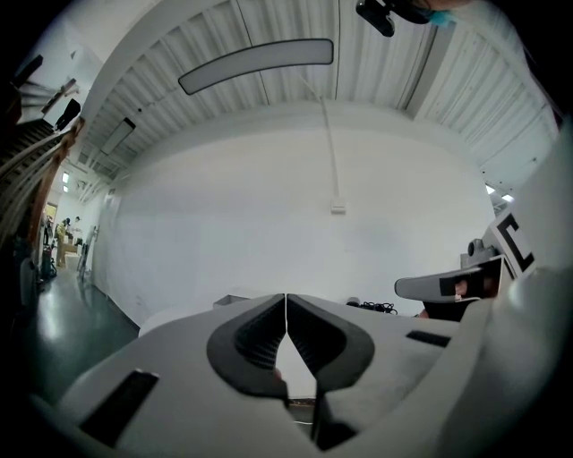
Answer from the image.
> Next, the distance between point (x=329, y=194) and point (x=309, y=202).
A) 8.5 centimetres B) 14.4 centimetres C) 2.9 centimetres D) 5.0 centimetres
B
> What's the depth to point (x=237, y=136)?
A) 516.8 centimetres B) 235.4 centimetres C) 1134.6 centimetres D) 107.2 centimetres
D
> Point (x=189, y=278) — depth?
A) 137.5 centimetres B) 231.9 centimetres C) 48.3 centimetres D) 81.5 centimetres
D
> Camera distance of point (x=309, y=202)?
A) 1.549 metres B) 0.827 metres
B
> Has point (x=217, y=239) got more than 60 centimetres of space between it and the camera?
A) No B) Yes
B
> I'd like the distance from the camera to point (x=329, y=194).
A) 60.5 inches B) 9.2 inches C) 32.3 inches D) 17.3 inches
C
